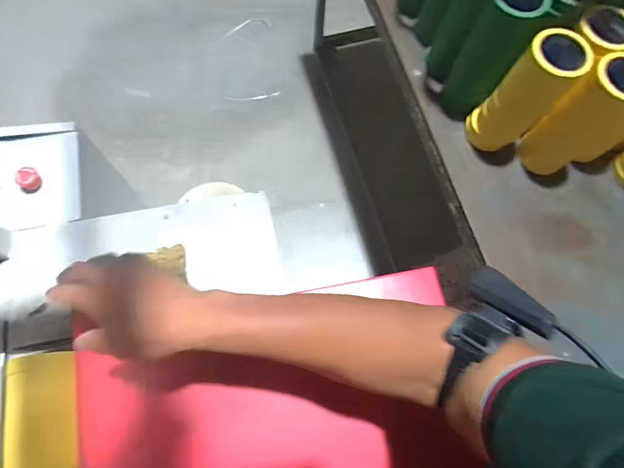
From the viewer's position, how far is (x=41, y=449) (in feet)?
1.440

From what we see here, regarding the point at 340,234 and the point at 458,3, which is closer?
the point at 458,3

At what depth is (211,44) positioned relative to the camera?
1856mm

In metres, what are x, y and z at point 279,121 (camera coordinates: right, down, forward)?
(-0.146, -0.485, 1.704)

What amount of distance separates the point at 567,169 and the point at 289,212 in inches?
37.46

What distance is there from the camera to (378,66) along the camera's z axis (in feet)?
5.223

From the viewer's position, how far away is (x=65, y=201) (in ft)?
2.193

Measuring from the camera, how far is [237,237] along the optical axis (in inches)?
25.47

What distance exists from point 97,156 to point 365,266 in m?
1.043

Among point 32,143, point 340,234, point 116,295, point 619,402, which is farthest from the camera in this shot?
point 340,234

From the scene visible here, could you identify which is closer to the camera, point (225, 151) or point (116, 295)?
point (116, 295)

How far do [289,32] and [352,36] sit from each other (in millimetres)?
362

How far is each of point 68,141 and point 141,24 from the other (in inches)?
60.94

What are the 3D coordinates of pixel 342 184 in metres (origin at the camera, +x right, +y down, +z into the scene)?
(0.115, -0.193, 1.564)

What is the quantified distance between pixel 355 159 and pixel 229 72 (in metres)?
0.713

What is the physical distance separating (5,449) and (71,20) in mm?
2109

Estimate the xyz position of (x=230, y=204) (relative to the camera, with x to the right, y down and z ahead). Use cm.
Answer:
(-14.2, -5.0, 66.1)

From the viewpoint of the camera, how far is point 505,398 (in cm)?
24.1

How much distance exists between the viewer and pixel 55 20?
1.868 meters

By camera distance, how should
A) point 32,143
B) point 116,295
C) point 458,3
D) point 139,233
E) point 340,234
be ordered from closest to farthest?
point 116,295 < point 139,233 < point 32,143 < point 458,3 < point 340,234

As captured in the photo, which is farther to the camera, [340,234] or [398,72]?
[340,234]

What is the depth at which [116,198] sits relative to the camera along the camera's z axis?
0.810 m

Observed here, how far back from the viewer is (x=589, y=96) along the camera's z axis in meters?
0.731
